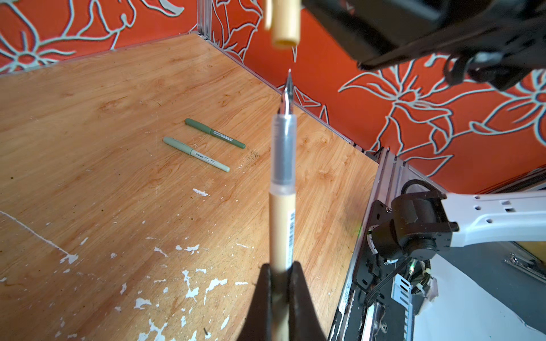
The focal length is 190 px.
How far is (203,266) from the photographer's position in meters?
0.286

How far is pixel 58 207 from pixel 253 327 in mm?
372

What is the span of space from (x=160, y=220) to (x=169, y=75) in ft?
1.187

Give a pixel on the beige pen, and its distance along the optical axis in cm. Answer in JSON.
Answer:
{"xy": [282, 221], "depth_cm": 8.3}

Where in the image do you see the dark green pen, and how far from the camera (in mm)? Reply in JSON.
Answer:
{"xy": [215, 133], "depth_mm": 420}

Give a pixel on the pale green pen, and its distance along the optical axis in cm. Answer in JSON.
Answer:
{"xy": [196, 154], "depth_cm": 37.6}

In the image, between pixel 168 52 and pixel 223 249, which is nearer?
pixel 223 249

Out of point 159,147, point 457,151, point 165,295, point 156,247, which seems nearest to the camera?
point 165,295

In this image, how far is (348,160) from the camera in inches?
20.35

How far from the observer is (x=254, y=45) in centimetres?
64.0

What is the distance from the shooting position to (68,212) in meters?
0.273

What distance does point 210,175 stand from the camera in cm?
37.2

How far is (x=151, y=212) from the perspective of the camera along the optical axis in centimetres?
30.5

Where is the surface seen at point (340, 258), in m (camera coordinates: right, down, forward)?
(0.118, 0.165, 0.358)

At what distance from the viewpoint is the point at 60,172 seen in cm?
29.8

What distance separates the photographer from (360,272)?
350mm

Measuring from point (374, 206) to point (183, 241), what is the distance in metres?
0.402

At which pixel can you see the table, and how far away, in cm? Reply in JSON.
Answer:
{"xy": [88, 148], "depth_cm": 33.0}

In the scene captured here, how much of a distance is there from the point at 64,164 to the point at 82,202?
2.93 inches

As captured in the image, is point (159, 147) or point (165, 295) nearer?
point (165, 295)

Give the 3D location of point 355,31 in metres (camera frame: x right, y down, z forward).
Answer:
(0.041, -0.065, 0.101)
